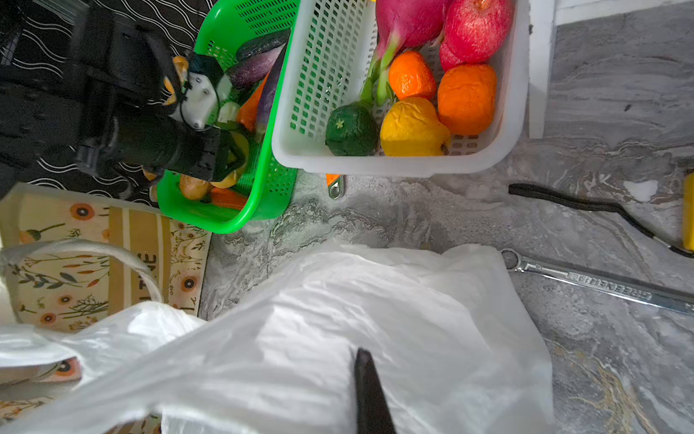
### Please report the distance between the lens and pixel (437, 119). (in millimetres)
273 mm

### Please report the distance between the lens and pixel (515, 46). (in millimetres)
208 mm

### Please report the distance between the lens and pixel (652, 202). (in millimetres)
228 mm

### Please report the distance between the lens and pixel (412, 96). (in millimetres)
306 mm

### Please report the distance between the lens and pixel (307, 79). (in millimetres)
361 mm

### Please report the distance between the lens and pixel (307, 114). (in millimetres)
365 mm

